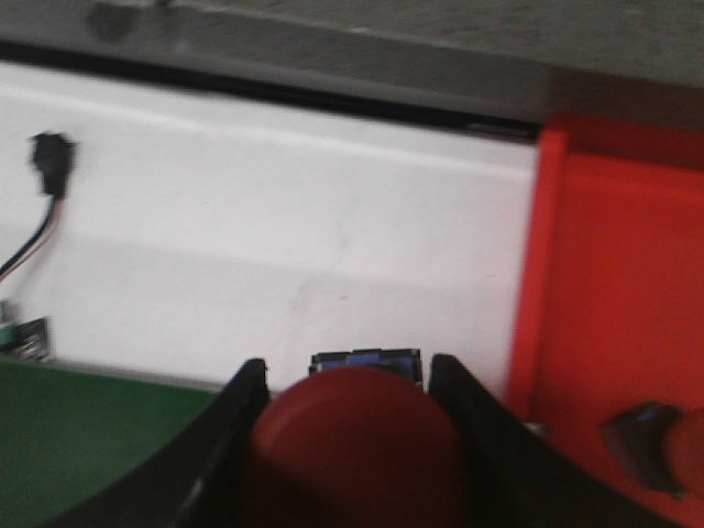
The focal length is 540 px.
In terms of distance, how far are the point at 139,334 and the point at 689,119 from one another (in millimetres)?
324

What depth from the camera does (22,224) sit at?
341 millimetres

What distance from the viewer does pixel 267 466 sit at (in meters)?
0.083

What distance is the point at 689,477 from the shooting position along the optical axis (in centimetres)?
23.0

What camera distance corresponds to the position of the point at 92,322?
32.2 centimetres

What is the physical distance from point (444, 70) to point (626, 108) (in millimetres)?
96

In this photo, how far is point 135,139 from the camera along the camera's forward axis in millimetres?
354

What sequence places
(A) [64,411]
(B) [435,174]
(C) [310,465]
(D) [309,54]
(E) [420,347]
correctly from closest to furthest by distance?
(C) [310,465] < (A) [64,411] < (D) [309,54] < (E) [420,347] < (B) [435,174]

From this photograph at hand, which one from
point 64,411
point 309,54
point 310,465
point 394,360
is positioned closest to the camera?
point 310,465

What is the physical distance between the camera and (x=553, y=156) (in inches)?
12.35

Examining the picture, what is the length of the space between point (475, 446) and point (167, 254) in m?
0.284

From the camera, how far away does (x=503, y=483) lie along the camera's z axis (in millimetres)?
70

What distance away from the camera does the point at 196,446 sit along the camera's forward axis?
79 millimetres

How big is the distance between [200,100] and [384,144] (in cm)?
12.6

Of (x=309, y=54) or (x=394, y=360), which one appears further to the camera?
(x=309, y=54)

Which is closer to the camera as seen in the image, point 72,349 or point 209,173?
point 72,349

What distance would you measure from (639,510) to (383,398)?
38 millimetres

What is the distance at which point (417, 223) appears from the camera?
0.337 m

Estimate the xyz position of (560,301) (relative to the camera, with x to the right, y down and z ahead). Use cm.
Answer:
(12.5, 3.0, 32.1)

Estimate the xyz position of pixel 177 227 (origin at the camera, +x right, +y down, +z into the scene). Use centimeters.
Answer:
(-10.6, -1.5, 33.8)

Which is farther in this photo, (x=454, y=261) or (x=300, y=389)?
(x=454, y=261)

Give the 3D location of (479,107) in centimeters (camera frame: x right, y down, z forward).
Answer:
(7.8, -8.6, 32.4)

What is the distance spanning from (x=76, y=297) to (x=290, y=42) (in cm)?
19.5
